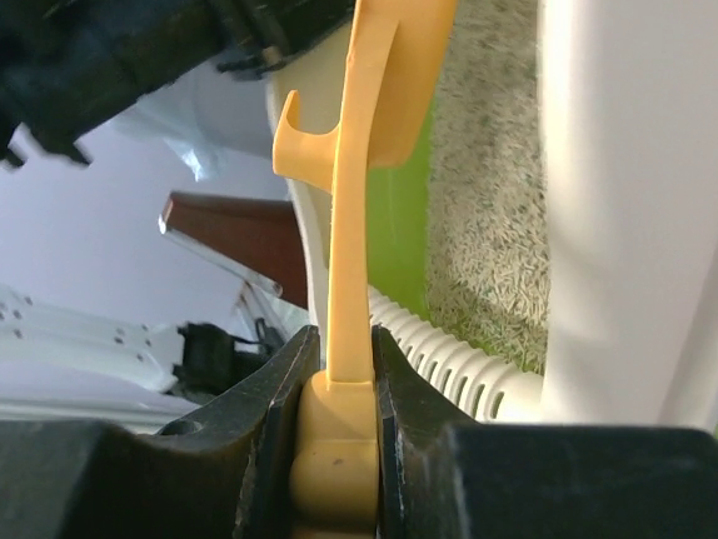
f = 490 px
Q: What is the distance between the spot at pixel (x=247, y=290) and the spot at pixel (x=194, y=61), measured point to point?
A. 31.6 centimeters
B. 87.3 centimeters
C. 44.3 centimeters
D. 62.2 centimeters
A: D
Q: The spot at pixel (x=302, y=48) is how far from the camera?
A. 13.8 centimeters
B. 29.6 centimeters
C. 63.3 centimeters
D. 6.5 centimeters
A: B
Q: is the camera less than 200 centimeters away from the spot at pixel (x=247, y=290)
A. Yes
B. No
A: A
